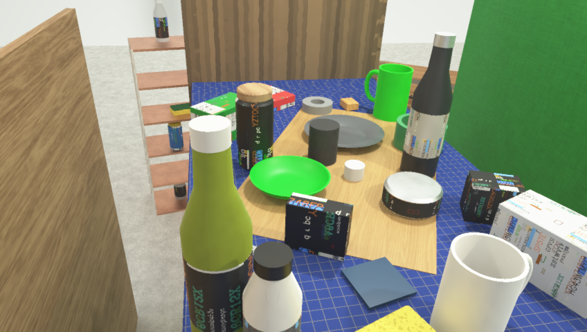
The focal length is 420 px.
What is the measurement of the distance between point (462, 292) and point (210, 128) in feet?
0.875

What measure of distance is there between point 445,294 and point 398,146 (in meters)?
0.430

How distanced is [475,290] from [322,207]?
192mm

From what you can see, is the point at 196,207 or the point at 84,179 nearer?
the point at 196,207

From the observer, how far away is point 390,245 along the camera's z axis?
55.3 centimetres

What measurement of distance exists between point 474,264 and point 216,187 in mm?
281

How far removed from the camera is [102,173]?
1.133 m

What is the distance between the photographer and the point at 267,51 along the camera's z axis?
3.612ft

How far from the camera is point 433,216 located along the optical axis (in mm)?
613

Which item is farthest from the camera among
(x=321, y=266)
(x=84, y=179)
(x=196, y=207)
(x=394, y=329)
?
(x=84, y=179)

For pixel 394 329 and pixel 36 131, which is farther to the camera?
pixel 36 131

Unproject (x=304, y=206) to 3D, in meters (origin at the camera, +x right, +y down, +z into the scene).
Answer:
(0.013, 0.048, 0.504)

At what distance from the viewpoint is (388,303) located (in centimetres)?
46.5

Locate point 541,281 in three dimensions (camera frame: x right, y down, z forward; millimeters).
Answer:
(287, 134, 490)

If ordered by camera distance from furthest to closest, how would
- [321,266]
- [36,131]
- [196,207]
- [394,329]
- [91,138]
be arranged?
1. [91,138]
2. [36,131]
3. [321,266]
4. [394,329]
5. [196,207]

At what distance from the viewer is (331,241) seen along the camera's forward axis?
1.685 ft

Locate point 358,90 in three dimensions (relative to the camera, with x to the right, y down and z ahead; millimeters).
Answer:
(170, -196, 1097)

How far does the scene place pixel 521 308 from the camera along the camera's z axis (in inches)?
18.42

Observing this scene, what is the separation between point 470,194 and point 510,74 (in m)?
0.593

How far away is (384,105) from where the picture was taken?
0.905 m

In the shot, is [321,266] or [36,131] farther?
[36,131]

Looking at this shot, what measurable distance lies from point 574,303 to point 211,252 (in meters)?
0.404

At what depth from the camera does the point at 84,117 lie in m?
0.997
